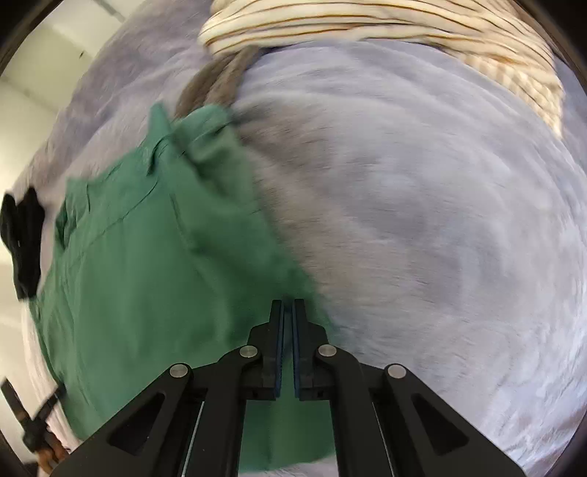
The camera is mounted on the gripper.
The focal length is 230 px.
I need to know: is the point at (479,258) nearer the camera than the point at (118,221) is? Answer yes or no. yes
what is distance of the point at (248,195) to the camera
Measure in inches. 5.1
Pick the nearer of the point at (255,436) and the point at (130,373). point at (255,436)
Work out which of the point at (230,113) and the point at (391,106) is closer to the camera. point at (391,106)
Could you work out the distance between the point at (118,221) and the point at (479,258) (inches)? 10.1
